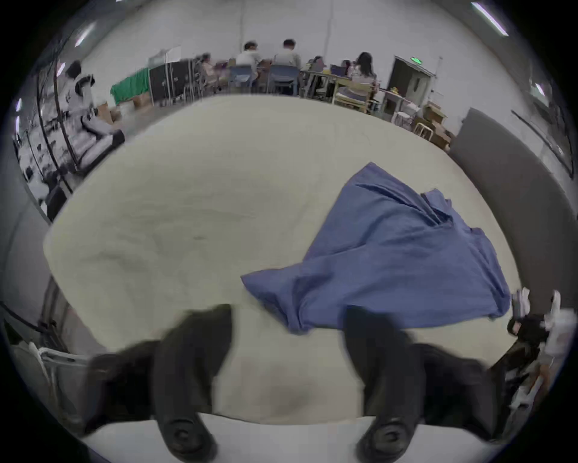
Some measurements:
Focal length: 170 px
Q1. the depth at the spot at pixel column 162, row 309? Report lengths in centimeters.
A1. About 17.3 centimeters.

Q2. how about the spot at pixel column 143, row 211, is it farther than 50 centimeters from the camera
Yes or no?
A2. No.

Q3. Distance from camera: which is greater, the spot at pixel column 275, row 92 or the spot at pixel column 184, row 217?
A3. The spot at pixel column 275, row 92.

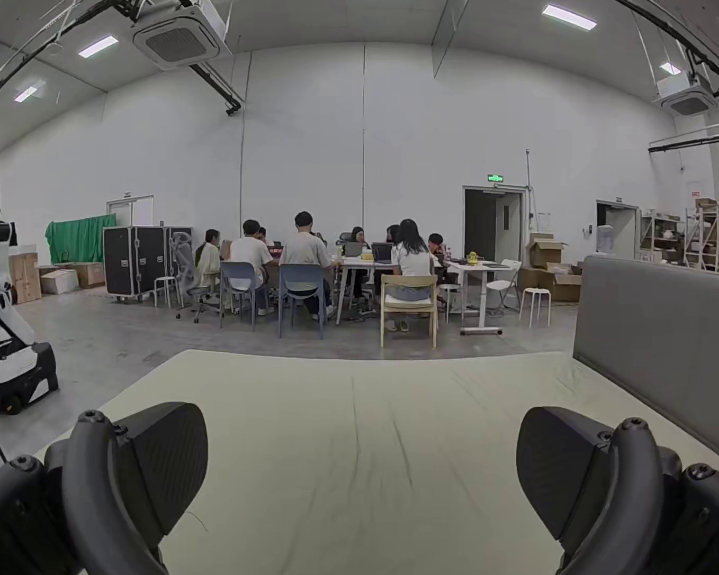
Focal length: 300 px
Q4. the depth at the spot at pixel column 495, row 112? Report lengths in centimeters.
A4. About 548.9 centimeters.

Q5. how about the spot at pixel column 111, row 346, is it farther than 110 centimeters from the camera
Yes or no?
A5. Yes.

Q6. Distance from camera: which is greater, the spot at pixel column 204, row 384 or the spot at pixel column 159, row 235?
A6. The spot at pixel column 159, row 235.

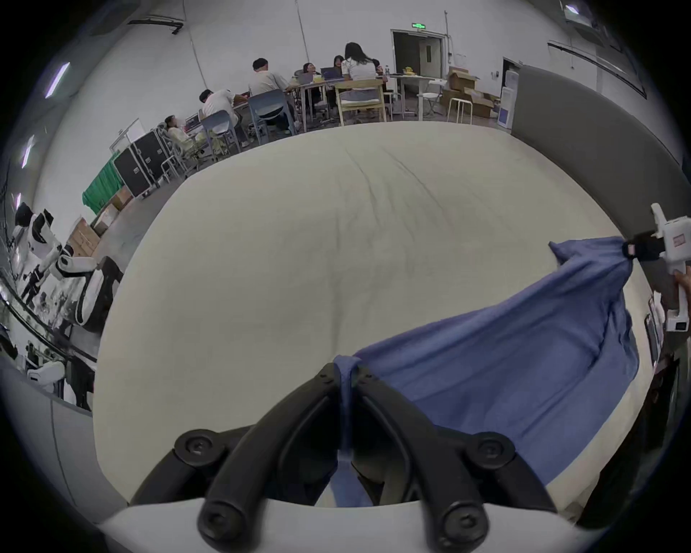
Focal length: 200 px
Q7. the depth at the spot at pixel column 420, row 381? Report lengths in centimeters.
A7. About 16.6 centimeters.

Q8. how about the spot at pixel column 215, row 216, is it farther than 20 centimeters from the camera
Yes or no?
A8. Yes.

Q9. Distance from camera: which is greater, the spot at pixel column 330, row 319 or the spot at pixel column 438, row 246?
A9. The spot at pixel column 438, row 246.

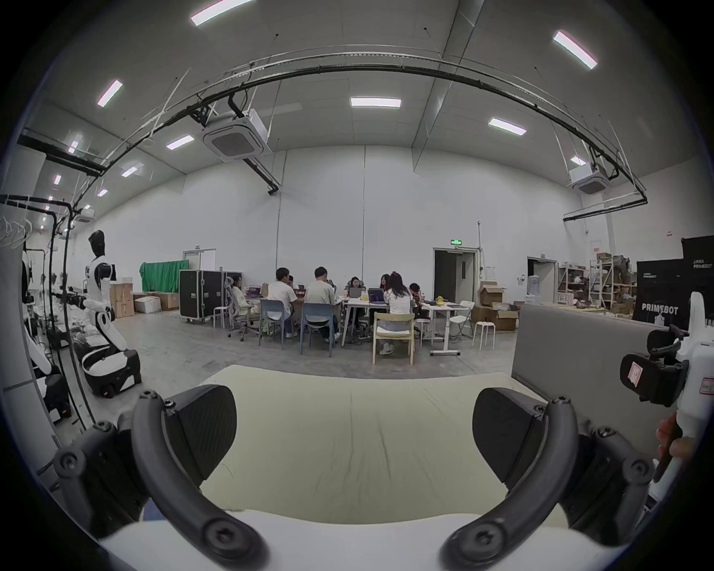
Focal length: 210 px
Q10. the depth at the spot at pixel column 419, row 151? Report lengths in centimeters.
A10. About 508.5 centimeters.

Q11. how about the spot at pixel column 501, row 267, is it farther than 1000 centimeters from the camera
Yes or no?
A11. No.

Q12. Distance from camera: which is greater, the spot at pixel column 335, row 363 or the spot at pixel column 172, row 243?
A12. The spot at pixel column 172, row 243.

